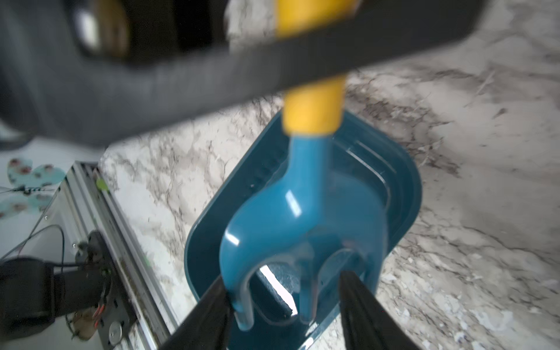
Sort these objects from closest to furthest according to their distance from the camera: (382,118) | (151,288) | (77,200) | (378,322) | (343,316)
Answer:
1. (378,322)
2. (343,316)
3. (382,118)
4. (151,288)
5. (77,200)

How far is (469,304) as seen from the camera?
17.9 centimetres

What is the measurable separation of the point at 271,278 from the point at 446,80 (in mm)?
298

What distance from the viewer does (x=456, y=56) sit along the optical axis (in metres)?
0.22

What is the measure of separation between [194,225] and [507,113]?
345mm

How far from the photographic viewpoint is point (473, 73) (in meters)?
0.21

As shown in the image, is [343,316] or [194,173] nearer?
[343,316]

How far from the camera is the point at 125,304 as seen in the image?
12.88 inches

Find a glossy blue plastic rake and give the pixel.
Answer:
[303,212]

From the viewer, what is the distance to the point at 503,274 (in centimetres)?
17.5

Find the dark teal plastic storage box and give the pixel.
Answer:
[406,187]

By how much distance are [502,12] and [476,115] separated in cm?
11.5

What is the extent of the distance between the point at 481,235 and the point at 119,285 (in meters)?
0.52

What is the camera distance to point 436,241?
0.646ft

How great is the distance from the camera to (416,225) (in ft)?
0.68

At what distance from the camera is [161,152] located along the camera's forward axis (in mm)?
380

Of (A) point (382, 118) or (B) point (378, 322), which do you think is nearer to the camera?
(B) point (378, 322)

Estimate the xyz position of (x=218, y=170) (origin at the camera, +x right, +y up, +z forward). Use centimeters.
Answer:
(-10.2, 0.5, 31.8)

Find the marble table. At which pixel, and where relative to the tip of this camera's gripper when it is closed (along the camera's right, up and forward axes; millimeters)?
(470,151), offset (188, 72, 106)

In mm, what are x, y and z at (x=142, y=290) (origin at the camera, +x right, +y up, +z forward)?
(-239, -188, 336)
